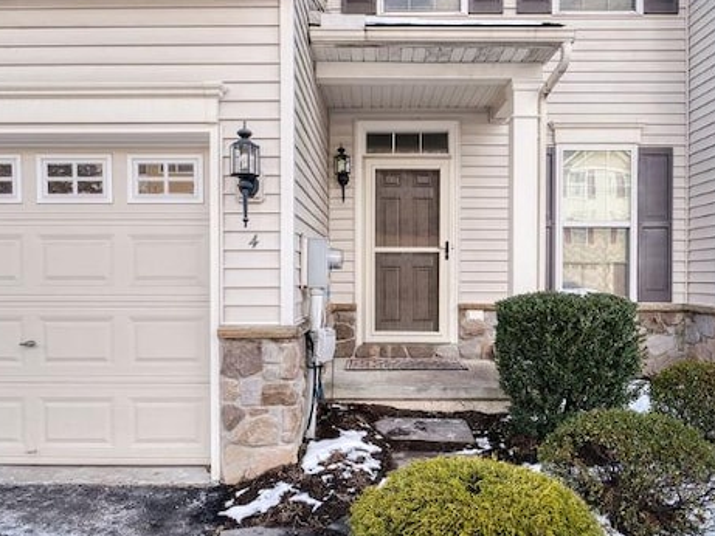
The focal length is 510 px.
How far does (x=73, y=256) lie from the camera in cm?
336

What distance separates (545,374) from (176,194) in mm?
2795

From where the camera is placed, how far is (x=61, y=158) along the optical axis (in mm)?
3325

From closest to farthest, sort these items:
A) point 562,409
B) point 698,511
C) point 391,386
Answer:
point 698,511
point 562,409
point 391,386

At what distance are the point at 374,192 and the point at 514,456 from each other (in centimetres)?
316

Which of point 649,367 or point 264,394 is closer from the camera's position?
point 264,394

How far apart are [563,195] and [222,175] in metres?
3.92

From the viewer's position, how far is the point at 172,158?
3355mm

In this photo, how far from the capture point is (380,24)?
3.97 meters

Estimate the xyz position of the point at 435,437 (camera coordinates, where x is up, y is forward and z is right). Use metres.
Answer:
(-1.20, 3.65, 0.55)

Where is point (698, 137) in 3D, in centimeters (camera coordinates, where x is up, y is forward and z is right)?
(137, 531, 355)

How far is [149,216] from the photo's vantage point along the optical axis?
335 centimetres

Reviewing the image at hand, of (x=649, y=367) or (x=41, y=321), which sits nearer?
(x=41, y=321)

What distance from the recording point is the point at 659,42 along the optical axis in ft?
17.9

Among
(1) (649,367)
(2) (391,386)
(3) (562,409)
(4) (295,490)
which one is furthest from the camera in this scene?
(1) (649,367)

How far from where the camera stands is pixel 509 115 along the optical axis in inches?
186

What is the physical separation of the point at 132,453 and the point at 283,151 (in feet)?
7.28

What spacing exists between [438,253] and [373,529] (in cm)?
397

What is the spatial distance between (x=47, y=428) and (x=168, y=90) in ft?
7.75

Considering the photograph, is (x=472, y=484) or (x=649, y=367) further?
(x=649, y=367)

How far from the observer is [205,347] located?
3.36m

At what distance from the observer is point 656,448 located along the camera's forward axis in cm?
250

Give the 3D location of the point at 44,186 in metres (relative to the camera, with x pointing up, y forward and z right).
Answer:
(0.54, 3.34, -2.08)
